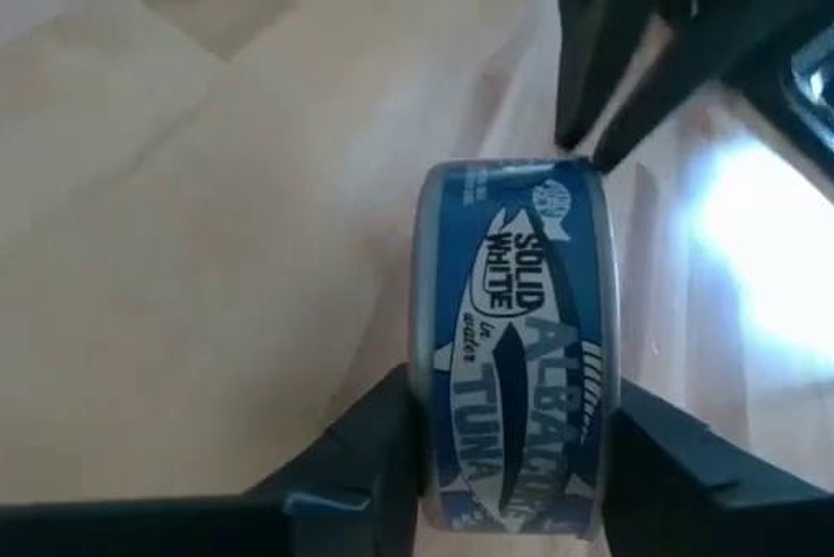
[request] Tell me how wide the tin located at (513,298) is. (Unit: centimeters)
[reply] 3.3 cm.
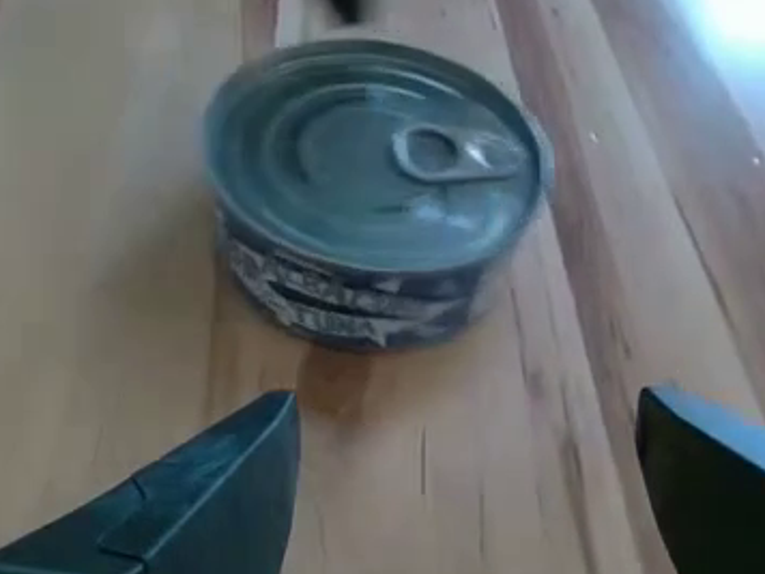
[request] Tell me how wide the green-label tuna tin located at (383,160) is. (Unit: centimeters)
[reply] 7.7 cm.
